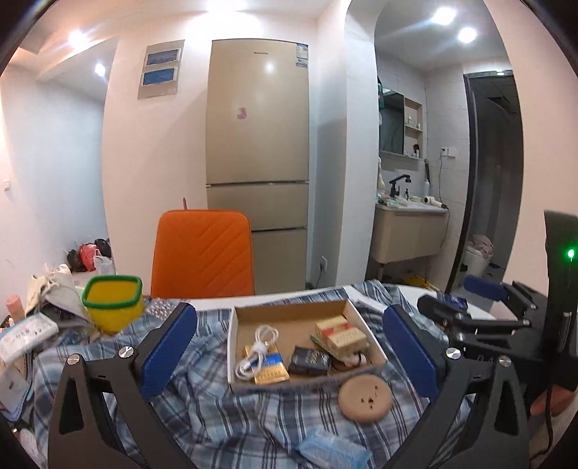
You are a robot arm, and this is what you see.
Camera distance of the spot at column 448, row 172?
Close to 1.59 meters.
Is the spot at column 242, row 237 or is the spot at column 326, row 424 the farther one from the camera?
The spot at column 242, row 237 is the farther one.
How far is the spot at column 300, row 277 from where the picture was taken?
It's roughly 1.28 meters from the lens.
Is the gap between the camera and the spot at column 136, row 152 smaller than 0.7 meters?
no
